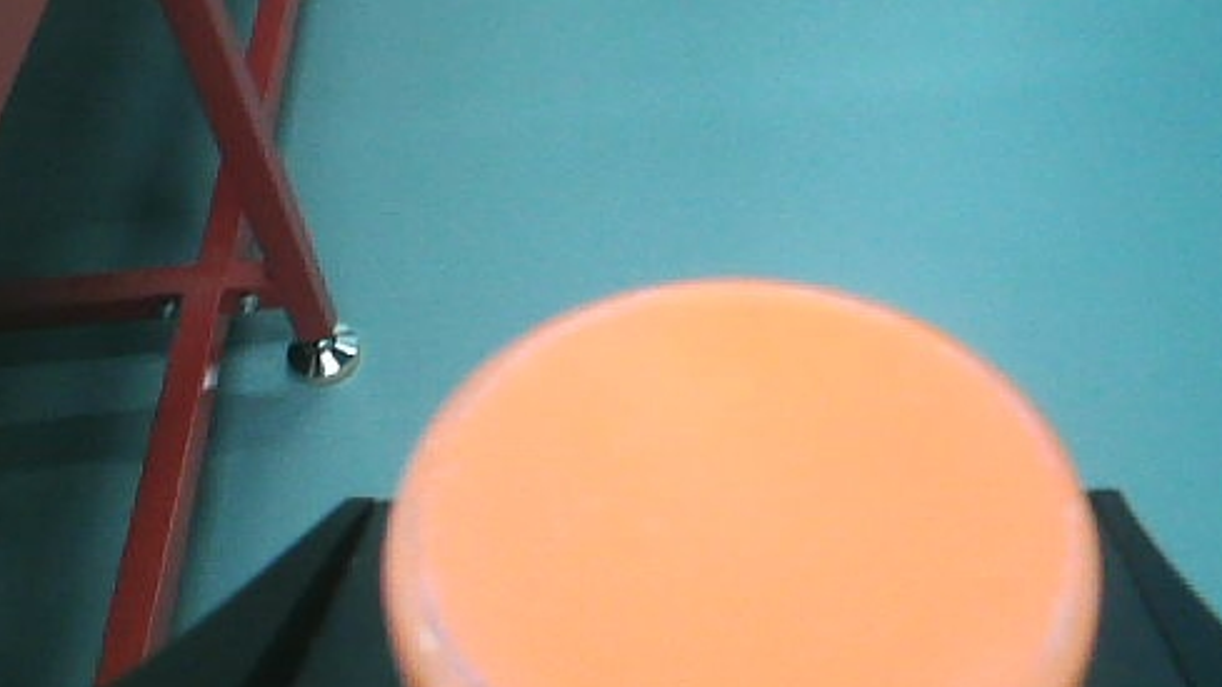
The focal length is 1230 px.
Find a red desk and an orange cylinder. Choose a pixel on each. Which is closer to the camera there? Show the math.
Red desk: at (216, 103), depth ~ 114.7 cm
Orange cylinder: at (740, 553), depth ~ 8.6 cm
Depths: 8.6 < 114.7
Answer: orange cylinder
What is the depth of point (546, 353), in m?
0.098
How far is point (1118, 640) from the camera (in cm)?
9.7
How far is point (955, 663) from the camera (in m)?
0.080
